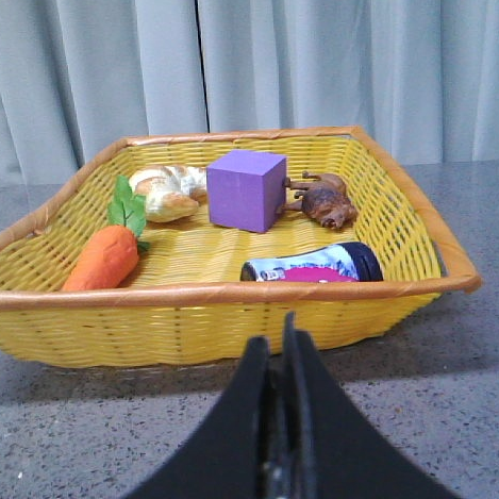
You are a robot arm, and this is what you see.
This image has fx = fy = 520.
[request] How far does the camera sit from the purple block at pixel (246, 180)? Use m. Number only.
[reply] 0.475
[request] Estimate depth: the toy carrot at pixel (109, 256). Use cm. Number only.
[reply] 38.4
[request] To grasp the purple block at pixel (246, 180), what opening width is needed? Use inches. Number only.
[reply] 3.0
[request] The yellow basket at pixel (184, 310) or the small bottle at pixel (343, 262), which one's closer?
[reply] yellow basket
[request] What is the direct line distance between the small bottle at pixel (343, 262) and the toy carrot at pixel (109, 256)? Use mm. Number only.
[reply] 177
